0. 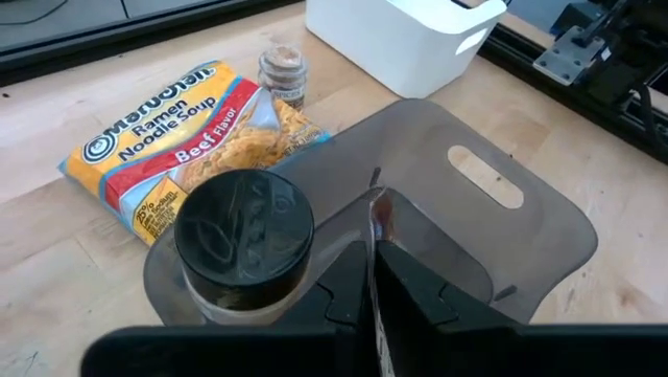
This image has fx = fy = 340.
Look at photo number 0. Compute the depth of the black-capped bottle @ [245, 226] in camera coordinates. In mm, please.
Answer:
105 millimeters
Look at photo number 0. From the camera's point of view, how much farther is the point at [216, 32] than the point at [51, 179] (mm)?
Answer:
141 millimeters
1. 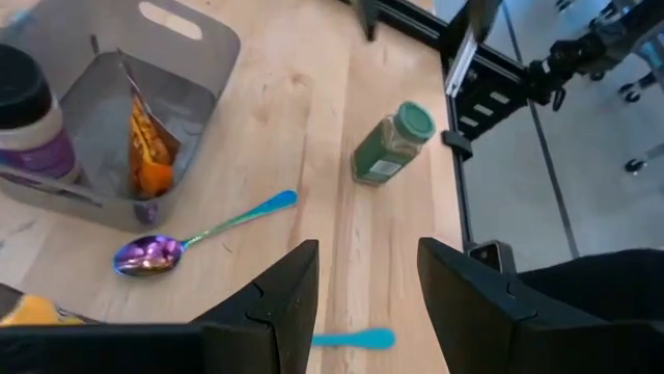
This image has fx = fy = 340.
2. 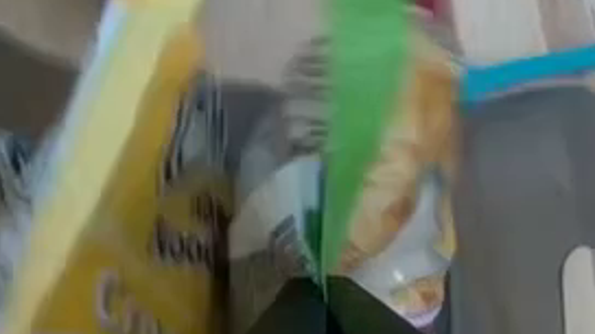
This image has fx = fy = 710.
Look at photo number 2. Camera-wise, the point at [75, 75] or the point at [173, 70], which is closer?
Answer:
The point at [173, 70]
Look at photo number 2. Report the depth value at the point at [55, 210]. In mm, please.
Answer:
85 millimeters
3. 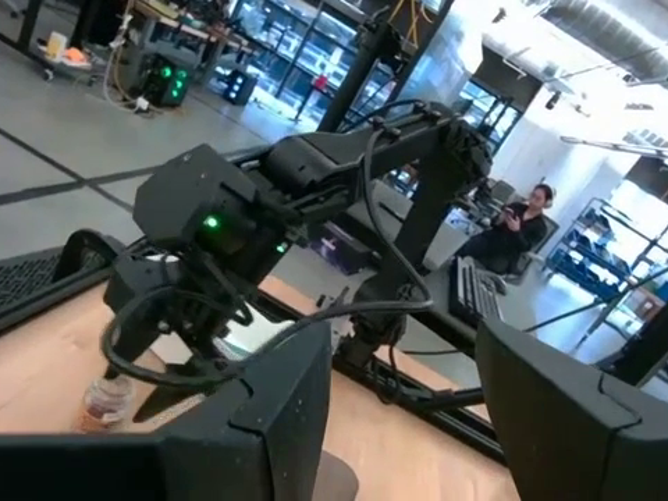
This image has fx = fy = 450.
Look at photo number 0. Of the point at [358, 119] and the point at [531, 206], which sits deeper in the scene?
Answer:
The point at [358, 119]
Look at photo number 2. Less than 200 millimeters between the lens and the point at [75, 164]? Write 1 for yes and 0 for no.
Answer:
1
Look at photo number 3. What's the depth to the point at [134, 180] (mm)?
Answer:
3014 millimeters
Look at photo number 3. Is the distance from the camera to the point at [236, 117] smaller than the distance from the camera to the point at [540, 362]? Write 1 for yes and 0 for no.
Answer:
0
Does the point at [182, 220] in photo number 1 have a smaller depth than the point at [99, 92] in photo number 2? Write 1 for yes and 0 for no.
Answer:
0
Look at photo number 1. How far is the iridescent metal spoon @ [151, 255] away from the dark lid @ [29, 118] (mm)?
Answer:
116 millimeters
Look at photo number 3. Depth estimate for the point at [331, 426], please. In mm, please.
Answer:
600 millimeters
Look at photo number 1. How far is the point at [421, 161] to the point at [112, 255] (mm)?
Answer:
376 millimeters
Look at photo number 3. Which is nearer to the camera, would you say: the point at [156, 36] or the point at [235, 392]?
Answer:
The point at [235, 392]
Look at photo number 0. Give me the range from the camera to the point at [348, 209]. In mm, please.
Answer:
256 millimeters
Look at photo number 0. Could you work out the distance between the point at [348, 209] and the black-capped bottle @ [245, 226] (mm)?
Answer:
155 millimeters
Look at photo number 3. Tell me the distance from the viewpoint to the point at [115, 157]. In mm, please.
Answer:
3144 millimeters
